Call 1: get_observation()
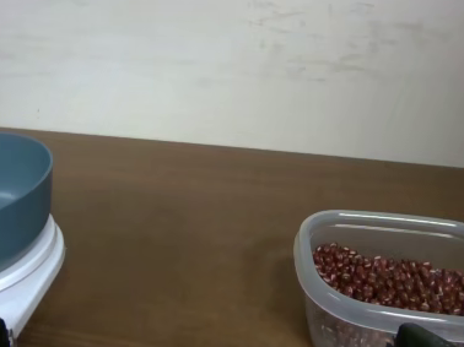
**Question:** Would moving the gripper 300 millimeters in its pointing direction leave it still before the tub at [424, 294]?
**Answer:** Nope

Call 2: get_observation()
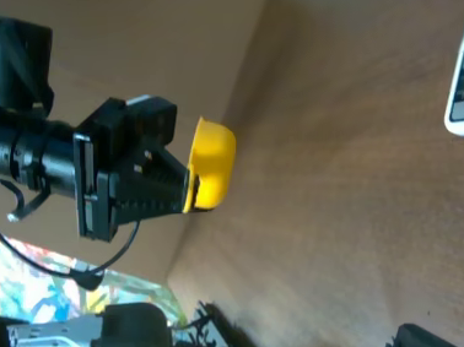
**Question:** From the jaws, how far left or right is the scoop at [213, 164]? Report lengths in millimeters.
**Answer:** Right by 5 millimeters

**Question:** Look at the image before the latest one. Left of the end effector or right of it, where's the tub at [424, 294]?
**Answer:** Right

